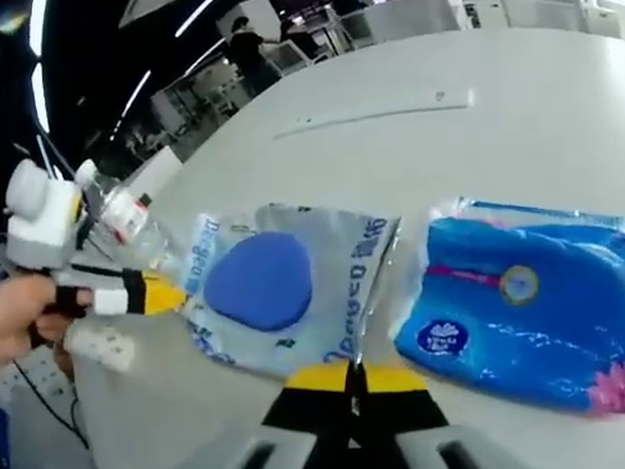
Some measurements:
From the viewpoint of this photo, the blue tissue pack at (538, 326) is 78 millimetres away.
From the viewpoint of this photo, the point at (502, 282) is 95 millimetres away.
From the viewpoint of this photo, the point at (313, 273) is 166 millimetres away.
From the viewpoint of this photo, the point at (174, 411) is 159 millimetres away.
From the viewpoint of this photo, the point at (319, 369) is 99 millimetres away.
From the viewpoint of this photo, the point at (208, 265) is 239 millimetres away.
